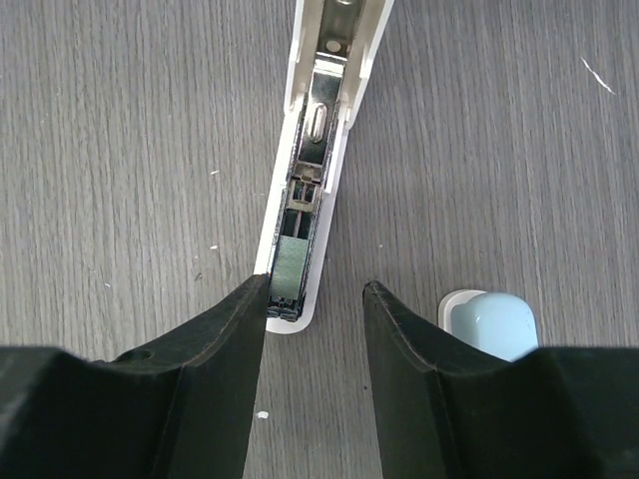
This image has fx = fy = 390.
The white stapler at pixel (335,32) lies roughly 8.9 cm from the fingertips.
